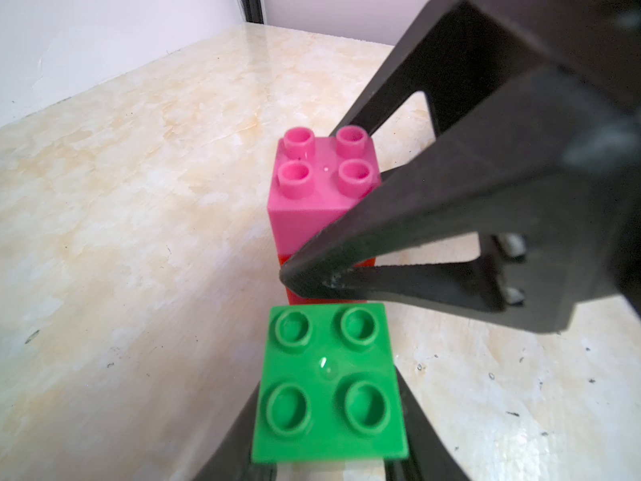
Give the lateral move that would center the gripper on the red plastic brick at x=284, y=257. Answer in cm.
Just about 1.4 cm to the left.
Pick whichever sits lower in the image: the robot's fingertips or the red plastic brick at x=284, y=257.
The robot's fingertips are lower in the image.
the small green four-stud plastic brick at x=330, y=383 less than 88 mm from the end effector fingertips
Yes.
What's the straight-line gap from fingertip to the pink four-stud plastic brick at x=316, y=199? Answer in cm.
It measures 6.2 cm.
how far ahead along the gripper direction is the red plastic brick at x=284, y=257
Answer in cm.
About 1.1 cm, forward only.
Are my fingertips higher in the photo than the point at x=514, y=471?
Yes.
